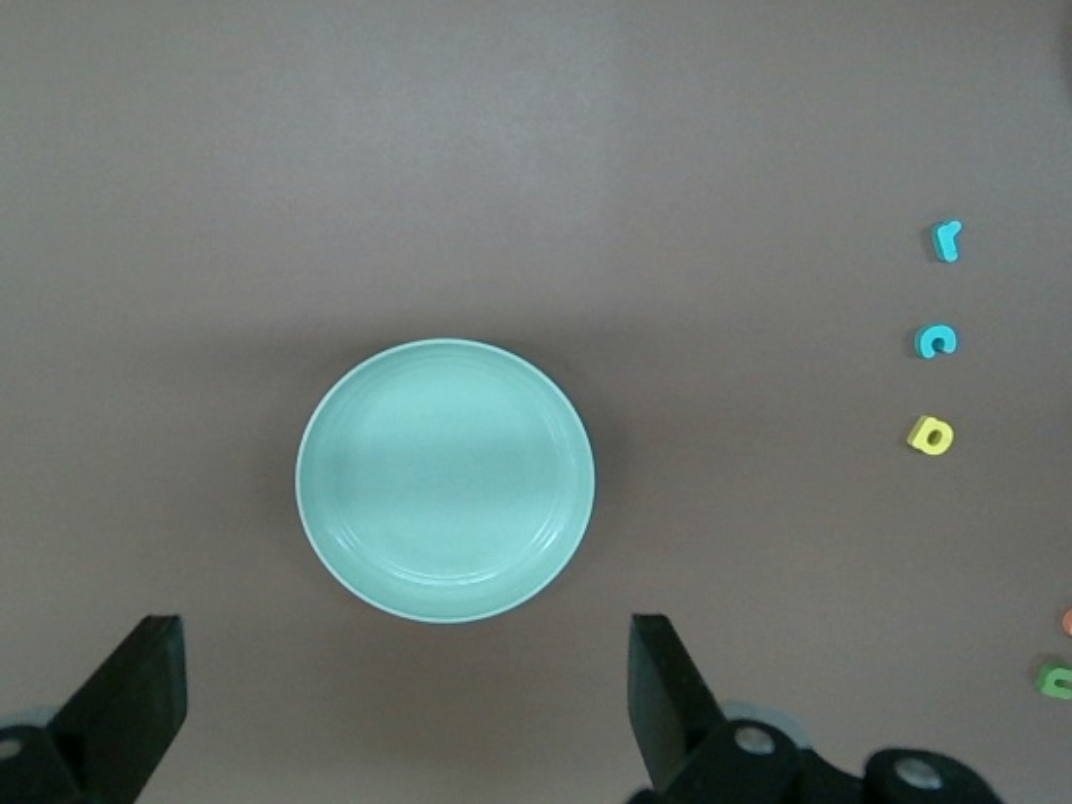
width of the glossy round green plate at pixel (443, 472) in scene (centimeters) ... 19
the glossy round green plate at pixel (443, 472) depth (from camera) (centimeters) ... 52
